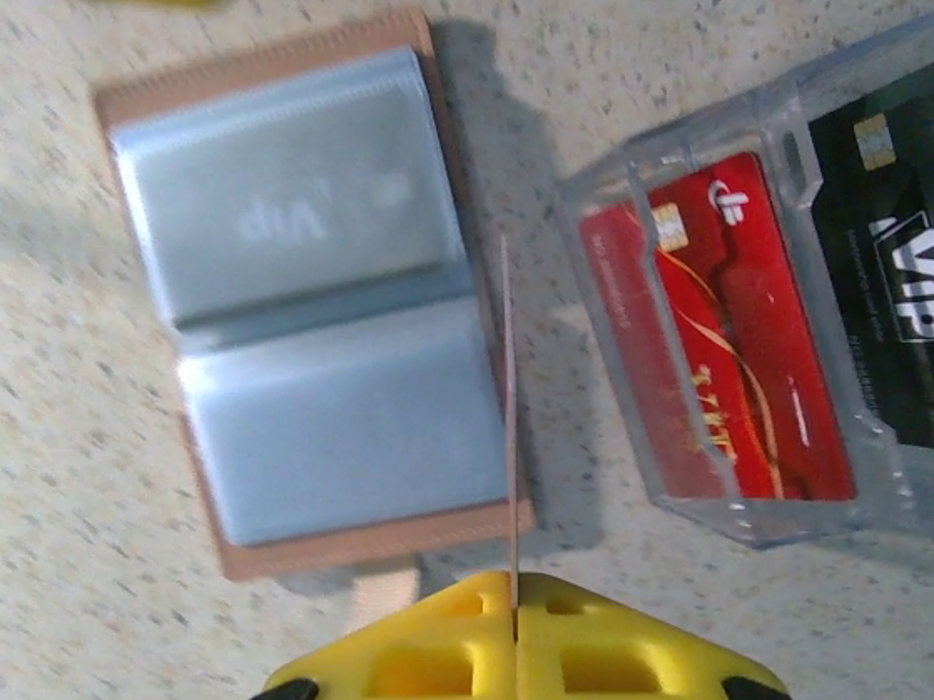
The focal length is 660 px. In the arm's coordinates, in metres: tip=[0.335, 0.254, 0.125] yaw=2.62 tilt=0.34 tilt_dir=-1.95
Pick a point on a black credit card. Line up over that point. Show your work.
Black credit card: at (929, 258)
Where the gripper would land: (532, 432)
Error right in the image: about 0.089 m
Error up in the image: about 0.051 m
Image right, in the arm's axes = (cos(yaw), sin(yaw)) = (cos(2.62), sin(2.62)) = (-0.867, 0.498)
Image up, in the arm's axes = (-sin(yaw), cos(yaw)) = (-0.498, -0.867)
Move = error right * image right + error up * image up = 0.089 * (-0.867, 0.498) + 0.051 * (-0.498, -0.867) = (-0.103, 0.000) m
Target = tip + move = (0.335, 0.254) + (-0.103, 0.000) = (0.232, 0.254) m
Distance to move = sqrt((-0.103)^2 + 0.000^2) = 0.103 m
Lined up before the move (within 0.02 m)? 0.103 >= 0.02, so no
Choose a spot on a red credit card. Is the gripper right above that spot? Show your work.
Red credit card: at (741, 323)
Where the gripper would land: (532, 432)
Error right in the image: about 0.051 m
Error up in the image: about 0.036 m
Image right, in the arm's axes = (cos(yaw), sin(yaw)) = (cos(2.62), sin(2.62)) = (-0.867, 0.498)
Image up, in the arm's axes = (-sin(yaw), cos(yaw)) = (-0.498, -0.867)
Move = error right * image right + error up * image up = 0.051 * (-0.867, 0.498) + 0.036 * (-0.498, -0.867) = (-0.062, -0.006) m
Target = tip + move = (0.335, 0.254) + (-0.062, -0.006) = (0.273, 0.248) m
Distance to move = sqrt((-0.062)^2 + (-0.006)^2) = 0.062 m
Lined up (within 0.02 m)? 0.062 >= 0.02, so no
